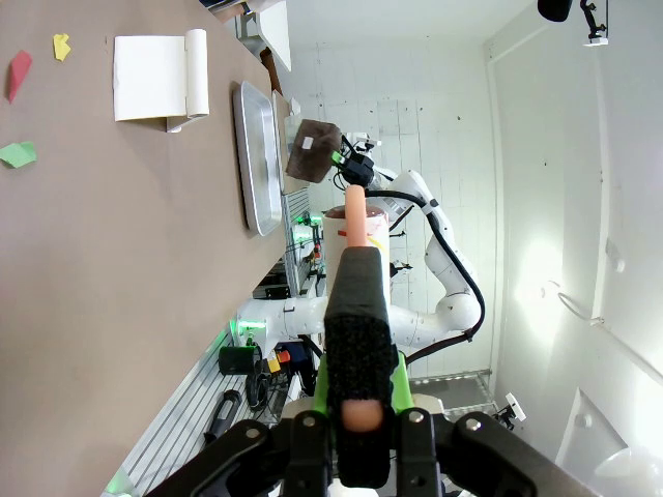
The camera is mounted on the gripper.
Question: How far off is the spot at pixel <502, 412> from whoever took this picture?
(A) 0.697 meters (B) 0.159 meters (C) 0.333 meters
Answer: A

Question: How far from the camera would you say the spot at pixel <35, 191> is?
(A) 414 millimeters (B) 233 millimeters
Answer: B

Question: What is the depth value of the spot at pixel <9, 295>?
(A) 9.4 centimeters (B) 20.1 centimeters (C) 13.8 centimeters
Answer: B

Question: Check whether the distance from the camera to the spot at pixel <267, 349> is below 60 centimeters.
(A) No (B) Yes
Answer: A

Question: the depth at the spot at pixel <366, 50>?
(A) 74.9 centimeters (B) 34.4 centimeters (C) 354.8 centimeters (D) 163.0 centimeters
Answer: C

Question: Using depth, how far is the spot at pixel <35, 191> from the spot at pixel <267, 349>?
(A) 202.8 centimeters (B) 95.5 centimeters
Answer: B

